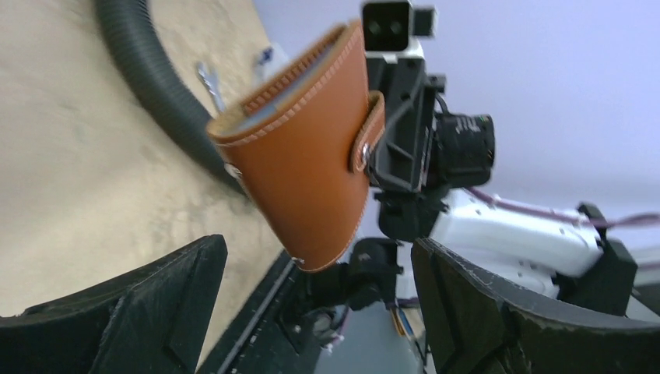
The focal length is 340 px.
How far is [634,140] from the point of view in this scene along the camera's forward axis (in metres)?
0.585

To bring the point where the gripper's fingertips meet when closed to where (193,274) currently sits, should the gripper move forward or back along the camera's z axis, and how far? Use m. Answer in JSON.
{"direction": "back", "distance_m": 0.034}

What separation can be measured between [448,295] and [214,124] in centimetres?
9.4

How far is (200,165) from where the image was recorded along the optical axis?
38.8cm

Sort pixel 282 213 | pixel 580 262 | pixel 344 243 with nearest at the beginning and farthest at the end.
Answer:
1. pixel 282 213
2. pixel 344 243
3. pixel 580 262

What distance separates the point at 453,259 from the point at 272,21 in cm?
68.3

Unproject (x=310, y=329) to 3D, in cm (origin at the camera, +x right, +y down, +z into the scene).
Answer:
(-3.5, 20.2, 48.2)

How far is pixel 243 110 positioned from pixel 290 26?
0.625 metres

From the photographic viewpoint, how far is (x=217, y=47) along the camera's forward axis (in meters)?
0.477

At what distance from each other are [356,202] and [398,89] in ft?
0.347

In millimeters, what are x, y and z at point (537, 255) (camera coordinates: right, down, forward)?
(219, 70, 359)

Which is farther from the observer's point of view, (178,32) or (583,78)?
(583,78)

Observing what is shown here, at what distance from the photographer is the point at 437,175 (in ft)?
1.096

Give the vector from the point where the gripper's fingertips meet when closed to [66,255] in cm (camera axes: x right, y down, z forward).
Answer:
(-18.8, 2.3, 9.3)

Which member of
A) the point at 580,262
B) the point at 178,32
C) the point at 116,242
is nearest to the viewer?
the point at 116,242

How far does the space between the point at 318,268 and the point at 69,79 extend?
0.885 ft

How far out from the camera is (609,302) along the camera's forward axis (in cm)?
34.1

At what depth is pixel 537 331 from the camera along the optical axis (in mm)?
60

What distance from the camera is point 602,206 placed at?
64.3cm

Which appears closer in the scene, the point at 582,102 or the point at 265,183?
the point at 265,183

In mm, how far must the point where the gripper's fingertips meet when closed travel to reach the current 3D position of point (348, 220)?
28

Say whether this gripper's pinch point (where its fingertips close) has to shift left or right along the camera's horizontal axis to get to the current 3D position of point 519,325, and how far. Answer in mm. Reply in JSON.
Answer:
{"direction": "right", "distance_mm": 45}

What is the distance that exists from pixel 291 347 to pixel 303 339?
0.026 metres

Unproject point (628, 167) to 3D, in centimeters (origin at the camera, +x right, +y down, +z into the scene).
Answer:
(53.6, -4.0, 60.5)

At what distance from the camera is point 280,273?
1.538ft

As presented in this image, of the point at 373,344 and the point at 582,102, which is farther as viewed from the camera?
the point at 373,344

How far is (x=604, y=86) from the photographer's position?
0.565m
